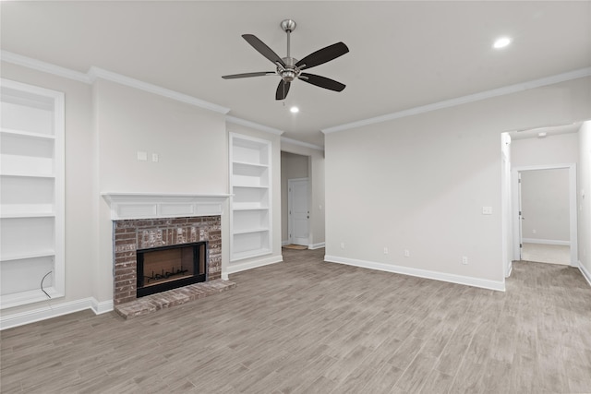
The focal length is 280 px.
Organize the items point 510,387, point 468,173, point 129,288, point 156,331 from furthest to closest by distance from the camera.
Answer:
point 468,173, point 129,288, point 156,331, point 510,387

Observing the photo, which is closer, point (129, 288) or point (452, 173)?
point (129, 288)

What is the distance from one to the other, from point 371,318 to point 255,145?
4217mm

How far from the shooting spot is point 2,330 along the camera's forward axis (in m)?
3.00

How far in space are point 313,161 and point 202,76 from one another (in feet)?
15.2

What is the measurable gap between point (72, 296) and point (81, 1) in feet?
10.7

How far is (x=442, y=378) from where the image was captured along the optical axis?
2131 millimetres

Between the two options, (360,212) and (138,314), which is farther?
(360,212)

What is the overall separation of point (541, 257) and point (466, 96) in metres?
4.85

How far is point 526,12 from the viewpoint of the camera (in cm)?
243

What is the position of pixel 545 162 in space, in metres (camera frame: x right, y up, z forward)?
(5.28, 0.72, 5.88)

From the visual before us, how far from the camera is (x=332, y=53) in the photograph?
92.7 inches

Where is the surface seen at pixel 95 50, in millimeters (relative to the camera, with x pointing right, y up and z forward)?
(-2177, 1599, 3025)

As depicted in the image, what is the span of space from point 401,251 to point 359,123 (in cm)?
266

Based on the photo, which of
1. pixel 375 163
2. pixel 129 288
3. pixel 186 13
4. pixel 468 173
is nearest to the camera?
pixel 186 13

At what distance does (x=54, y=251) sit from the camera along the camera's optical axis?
10.9 feet

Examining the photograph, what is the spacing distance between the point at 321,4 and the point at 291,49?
0.73 meters

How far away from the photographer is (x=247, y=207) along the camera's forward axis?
235 inches

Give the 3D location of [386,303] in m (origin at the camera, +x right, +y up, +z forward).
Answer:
(1.20, -1.41, 3.68)

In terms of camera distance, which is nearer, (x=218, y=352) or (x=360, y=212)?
(x=218, y=352)

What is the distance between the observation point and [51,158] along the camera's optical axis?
3471 millimetres

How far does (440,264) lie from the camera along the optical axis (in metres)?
4.66

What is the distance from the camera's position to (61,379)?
7.09 ft
